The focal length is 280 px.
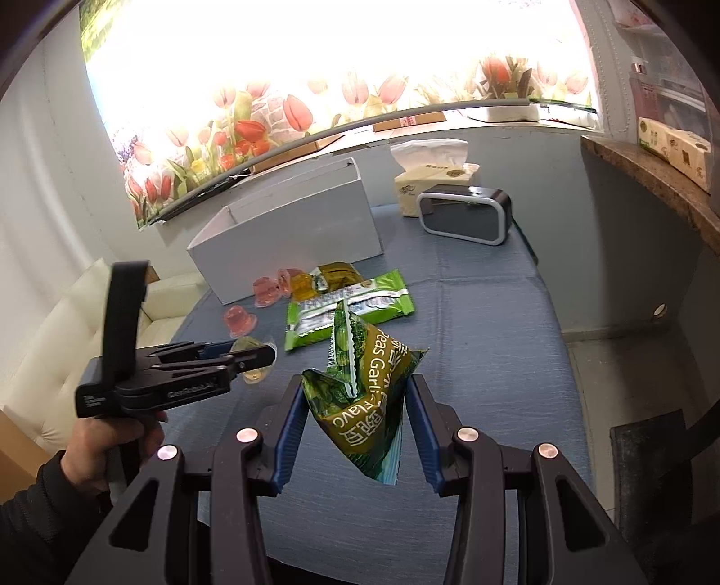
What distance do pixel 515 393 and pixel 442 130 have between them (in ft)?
1.801

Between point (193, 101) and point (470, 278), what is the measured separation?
2.529 ft

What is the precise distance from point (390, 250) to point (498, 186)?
364 millimetres

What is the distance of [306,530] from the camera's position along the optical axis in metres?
0.160

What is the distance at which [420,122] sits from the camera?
24.59 inches

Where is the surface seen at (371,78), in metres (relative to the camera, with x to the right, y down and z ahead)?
(0.034, -0.493, 0.436)

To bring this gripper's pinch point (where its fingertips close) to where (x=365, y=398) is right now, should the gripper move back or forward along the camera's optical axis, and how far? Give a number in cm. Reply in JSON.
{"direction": "back", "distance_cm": 3.1}

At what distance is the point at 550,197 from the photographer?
1.651 ft

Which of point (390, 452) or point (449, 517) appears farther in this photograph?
point (449, 517)

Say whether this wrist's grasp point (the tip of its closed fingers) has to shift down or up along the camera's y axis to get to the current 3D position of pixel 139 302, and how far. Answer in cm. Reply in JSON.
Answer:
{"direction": "up", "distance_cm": 4.2}

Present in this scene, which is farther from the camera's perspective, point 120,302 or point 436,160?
point 436,160

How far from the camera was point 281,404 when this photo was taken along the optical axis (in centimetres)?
9.5

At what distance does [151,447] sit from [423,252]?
15.40 inches

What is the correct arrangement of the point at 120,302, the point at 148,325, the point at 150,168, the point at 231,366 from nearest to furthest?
1. the point at 120,302
2. the point at 231,366
3. the point at 150,168
4. the point at 148,325

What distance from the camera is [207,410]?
0.901 ft

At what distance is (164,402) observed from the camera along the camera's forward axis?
0.141 metres

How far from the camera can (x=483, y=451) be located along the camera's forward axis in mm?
67

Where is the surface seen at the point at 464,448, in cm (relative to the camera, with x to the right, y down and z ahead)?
(3.2, 4.1, 7.0)

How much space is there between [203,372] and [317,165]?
0.599 metres

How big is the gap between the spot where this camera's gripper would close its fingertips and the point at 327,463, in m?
0.115

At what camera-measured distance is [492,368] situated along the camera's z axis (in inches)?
8.55

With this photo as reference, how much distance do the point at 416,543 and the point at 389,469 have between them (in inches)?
3.78

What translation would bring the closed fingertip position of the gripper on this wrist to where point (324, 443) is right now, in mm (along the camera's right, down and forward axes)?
(-27, 76, 86)

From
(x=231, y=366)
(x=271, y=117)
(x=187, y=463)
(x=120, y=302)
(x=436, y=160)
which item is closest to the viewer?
(x=187, y=463)

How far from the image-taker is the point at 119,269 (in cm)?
12.6

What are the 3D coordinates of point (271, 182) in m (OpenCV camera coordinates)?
(-0.226, -0.347, 0.668)

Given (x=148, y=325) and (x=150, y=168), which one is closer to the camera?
(x=150, y=168)
